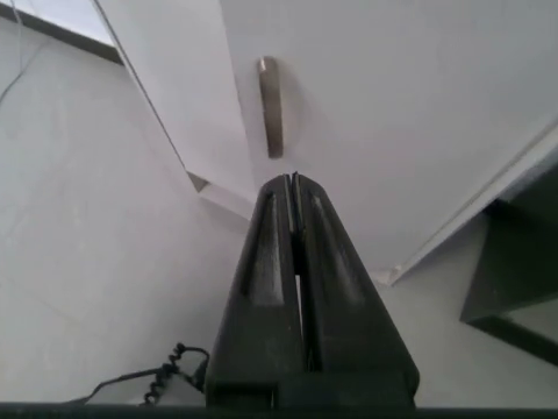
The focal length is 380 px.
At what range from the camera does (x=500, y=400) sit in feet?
2.465

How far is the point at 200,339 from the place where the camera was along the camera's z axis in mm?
828

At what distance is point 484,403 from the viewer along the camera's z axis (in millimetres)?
754

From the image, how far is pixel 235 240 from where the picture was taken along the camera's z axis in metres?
0.889

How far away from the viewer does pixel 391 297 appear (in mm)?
838
